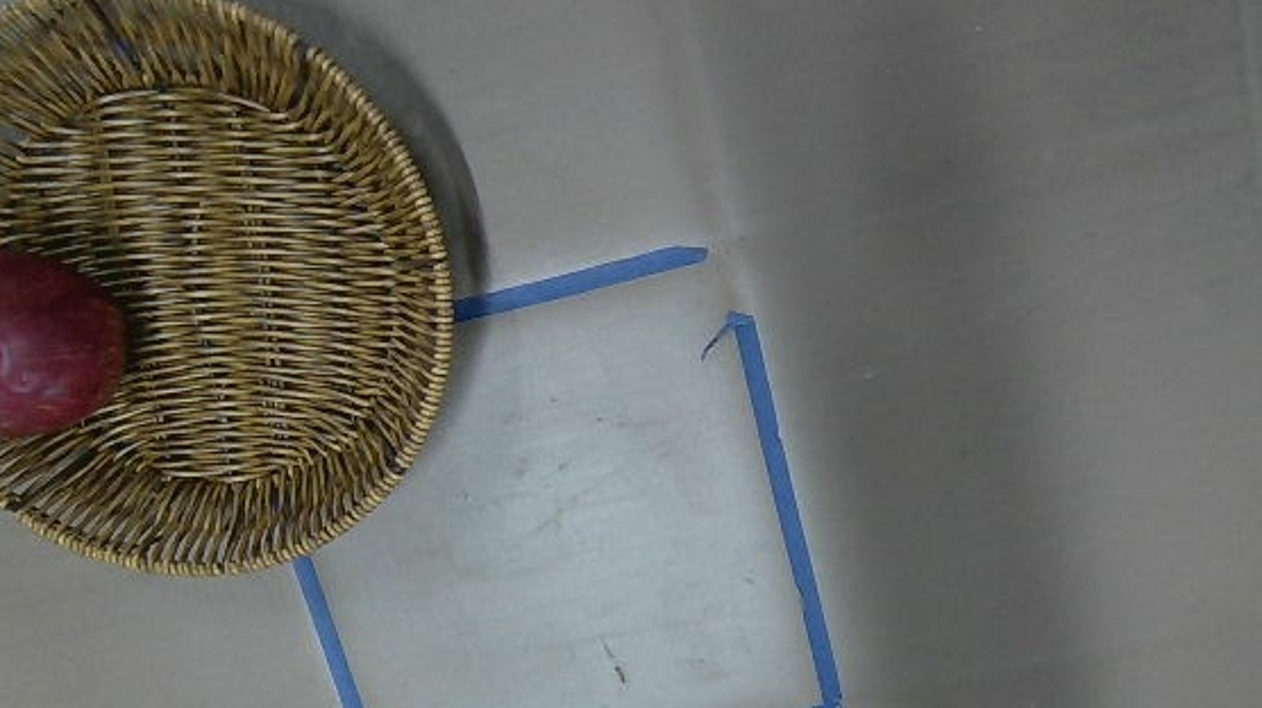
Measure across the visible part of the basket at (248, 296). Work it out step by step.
Actual span ≈ 24.4 cm
Edges: (224, 1), (224, 572)
Span in the image = 572 - 1 = 571 px
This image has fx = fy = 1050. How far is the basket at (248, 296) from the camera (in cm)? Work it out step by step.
Distance = focal length · actual span / span in the image = 1050 · 24.4 / 571 = 44.9 cm
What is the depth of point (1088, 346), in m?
0.48
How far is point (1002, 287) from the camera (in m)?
0.48
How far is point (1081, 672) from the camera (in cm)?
51.8
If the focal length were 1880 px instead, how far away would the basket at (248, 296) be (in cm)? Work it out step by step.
Distance = focal length · actual span / span in the image = 1880 · 24.4 / 571 = 80.3 cm
